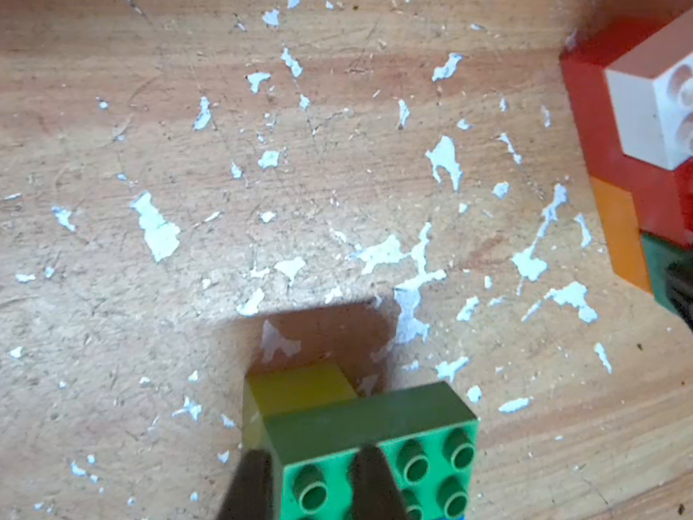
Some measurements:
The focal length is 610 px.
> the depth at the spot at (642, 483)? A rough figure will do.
0.33 metres
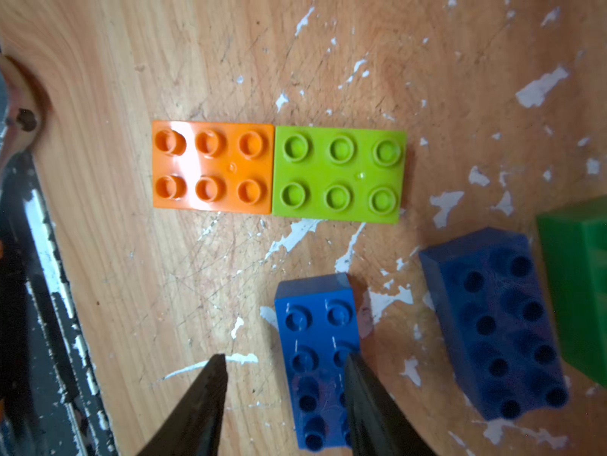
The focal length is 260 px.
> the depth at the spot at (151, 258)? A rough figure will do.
0.12 metres
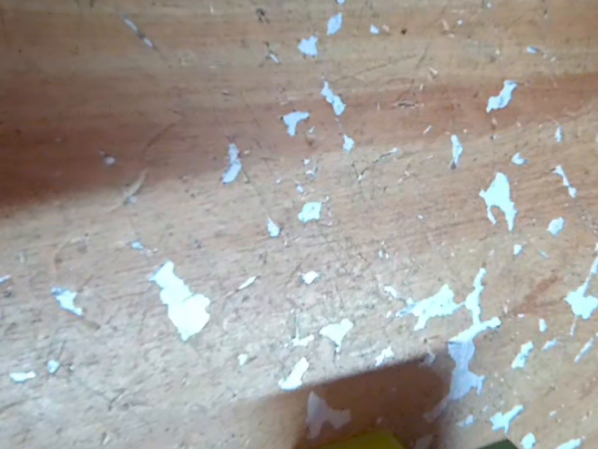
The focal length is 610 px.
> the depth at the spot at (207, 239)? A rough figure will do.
0.15 metres
